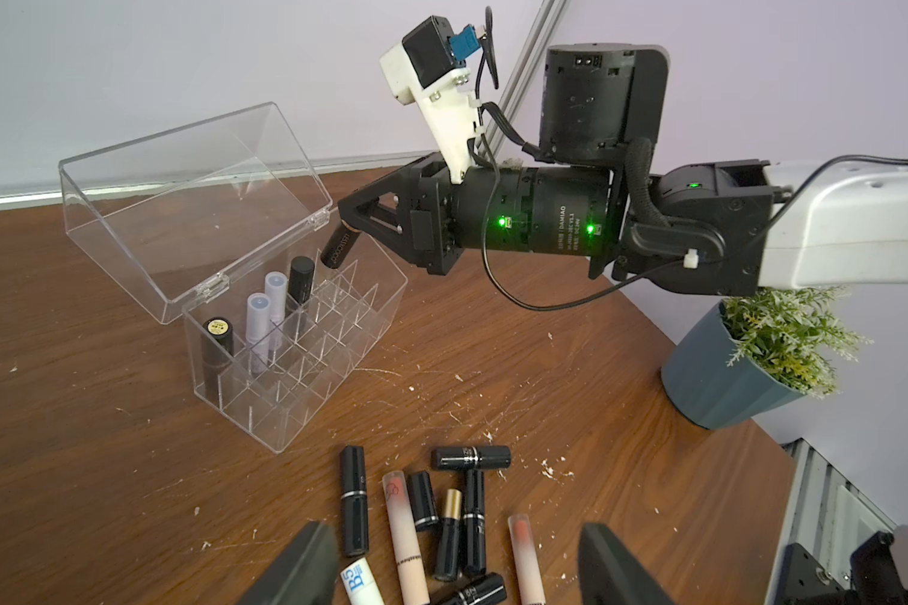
If I'm looking into the lens and want the frosted pink tube @ (533, 601) moved next to the white tube @ (357, 576), do I move it to my left or right?
right
Imagine showing someone this image flipped left-to-right; which object would they see farther right, the white tube @ (357, 576) or the frosted pink tube @ (533, 601)?
the white tube
